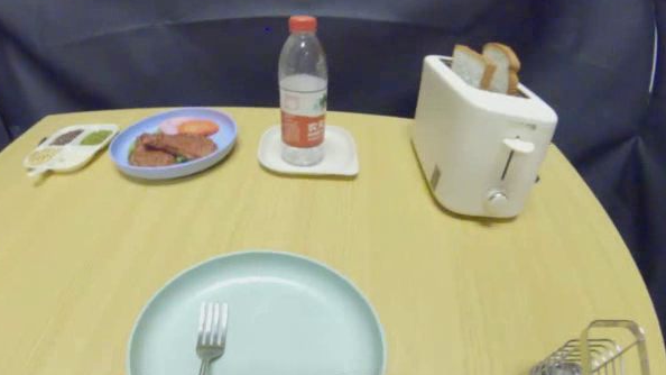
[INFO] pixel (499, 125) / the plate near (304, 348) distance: 12.3 inches
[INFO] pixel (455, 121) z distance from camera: 15.1 inches
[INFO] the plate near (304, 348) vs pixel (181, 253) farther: Pixel (181, 253)
